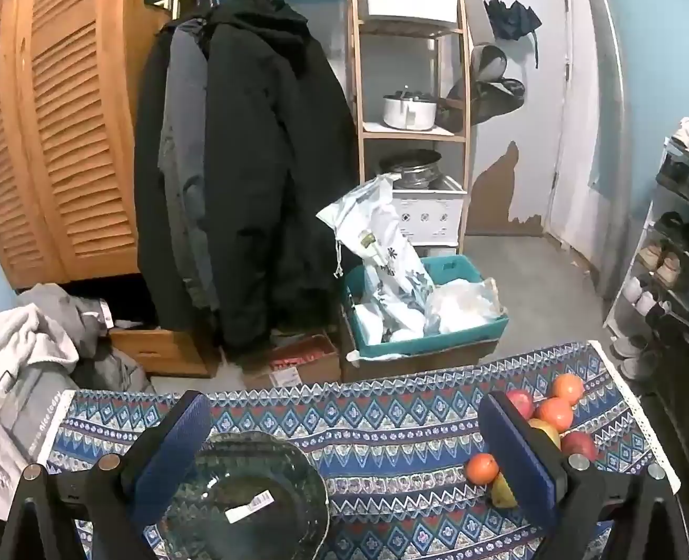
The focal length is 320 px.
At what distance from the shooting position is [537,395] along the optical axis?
18.95 inches

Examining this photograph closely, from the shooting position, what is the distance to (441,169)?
1090mm

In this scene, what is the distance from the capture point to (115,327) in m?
0.855

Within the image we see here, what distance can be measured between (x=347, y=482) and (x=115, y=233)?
0.754 meters

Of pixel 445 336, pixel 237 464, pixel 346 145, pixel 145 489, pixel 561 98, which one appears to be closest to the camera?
pixel 145 489

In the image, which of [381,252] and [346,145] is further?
[346,145]

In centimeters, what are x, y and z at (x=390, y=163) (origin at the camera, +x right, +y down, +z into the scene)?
(13.8, -35.6, 93.2)

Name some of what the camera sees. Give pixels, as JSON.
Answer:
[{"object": "glass bowl", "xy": [245, 513]}]

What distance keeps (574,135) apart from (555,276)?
0.842 metres

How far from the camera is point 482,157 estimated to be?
1533 millimetres

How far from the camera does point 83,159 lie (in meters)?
0.539

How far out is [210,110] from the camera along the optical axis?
1.617 feet

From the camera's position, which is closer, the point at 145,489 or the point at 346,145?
the point at 145,489

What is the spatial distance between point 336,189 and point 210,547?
0.693m

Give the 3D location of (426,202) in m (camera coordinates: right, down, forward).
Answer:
(0.214, -0.205, 0.810)

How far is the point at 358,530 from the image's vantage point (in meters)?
0.308

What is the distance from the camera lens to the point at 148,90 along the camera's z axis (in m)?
0.491

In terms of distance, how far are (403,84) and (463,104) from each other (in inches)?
11.02
